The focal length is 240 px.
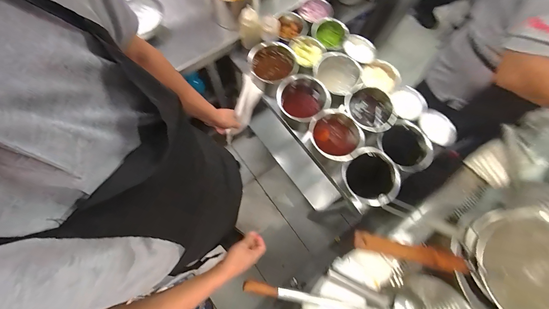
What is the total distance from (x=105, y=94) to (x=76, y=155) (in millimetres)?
69

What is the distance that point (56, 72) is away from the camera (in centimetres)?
18.1

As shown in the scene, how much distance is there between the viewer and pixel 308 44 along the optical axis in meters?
0.84

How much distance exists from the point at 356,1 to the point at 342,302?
1.47 metres

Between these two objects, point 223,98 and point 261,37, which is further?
point 223,98

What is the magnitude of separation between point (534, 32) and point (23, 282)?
86.3 cm

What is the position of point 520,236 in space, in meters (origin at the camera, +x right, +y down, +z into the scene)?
(0.633, 0.211, 0.605)

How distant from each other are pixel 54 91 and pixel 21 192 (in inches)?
2.99

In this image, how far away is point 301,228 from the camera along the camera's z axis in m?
1.46

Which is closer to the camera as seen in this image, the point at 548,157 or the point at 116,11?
the point at 116,11

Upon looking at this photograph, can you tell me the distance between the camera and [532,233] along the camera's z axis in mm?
601

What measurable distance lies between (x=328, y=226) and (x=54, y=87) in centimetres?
142.5

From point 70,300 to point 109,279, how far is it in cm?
3.7

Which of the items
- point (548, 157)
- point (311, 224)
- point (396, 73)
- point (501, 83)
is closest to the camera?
point (501, 83)

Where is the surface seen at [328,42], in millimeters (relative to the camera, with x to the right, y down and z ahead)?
(200, -412, 869)

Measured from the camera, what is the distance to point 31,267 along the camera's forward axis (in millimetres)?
175

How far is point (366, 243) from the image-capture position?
0.54 metres

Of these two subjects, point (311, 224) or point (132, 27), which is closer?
point (132, 27)

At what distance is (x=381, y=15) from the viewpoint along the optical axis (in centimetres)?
147.7

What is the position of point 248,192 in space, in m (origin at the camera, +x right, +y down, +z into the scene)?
(-0.171, 0.246, 1.543)

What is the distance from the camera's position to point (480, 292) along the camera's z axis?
0.57 meters

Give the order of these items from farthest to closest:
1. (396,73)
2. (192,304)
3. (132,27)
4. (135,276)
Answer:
(396,73)
(192,304)
(132,27)
(135,276)

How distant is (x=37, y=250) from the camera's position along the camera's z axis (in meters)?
0.18
